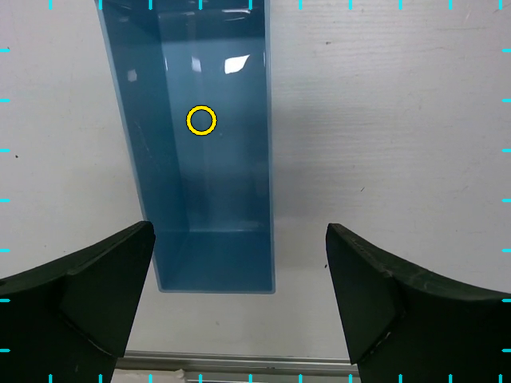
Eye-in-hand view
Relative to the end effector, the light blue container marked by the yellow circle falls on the left.
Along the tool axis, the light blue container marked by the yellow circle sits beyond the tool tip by 9.8 cm.
